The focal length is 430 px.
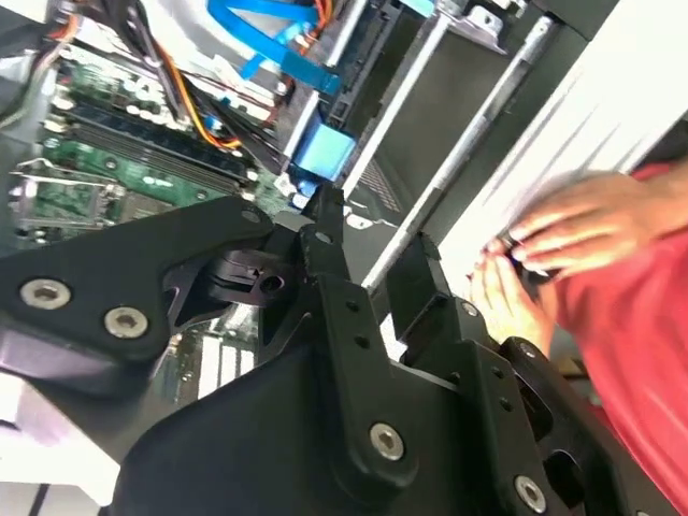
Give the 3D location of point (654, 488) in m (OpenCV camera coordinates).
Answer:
(0.064, 0.048, 0.087)

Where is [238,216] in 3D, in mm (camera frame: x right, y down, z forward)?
(-28, -10, 113)

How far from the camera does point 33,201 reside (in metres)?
0.346

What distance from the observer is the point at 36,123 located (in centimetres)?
33.2

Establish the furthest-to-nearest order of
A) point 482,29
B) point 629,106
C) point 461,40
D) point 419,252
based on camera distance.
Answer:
point 629,106
point 461,40
point 482,29
point 419,252

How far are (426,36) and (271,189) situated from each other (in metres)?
0.219

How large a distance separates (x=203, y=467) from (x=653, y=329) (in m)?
0.744

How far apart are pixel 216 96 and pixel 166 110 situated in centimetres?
4.8

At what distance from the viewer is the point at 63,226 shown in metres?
0.368

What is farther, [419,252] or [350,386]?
[419,252]

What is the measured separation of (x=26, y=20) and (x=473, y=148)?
259 millimetres

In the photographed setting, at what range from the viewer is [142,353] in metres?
0.065

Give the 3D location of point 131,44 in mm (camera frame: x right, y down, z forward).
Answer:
(-128, -128, 256)

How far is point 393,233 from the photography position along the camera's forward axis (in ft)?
0.863

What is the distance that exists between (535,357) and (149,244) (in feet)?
0.341

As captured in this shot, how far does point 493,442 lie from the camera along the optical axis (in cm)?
7.5

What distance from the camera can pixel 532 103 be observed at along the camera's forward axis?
0.709 ft

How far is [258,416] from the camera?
68 mm

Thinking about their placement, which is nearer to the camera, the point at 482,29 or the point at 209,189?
the point at 482,29

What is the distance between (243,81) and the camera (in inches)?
11.35

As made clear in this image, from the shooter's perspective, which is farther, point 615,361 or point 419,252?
point 615,361

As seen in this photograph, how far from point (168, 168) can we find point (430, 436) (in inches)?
13.41

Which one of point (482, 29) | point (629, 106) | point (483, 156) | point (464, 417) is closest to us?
point (464, 417)
